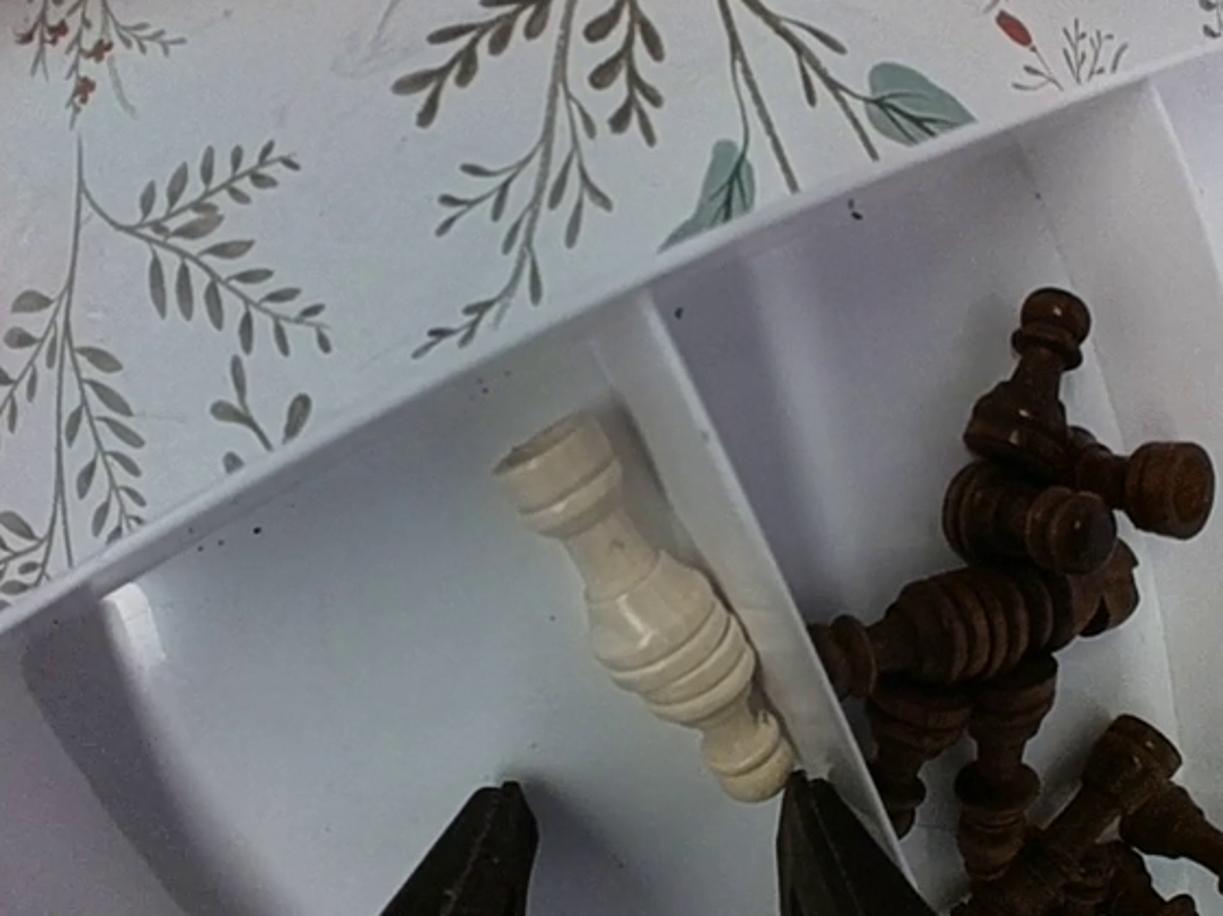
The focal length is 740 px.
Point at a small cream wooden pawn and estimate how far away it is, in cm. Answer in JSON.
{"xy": [663, 635], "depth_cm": 8.5}
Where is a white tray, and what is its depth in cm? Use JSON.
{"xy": [208, 746], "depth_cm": 8.6}
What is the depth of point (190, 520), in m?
0.09
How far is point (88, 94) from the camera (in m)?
0.08
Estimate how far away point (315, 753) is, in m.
0.09
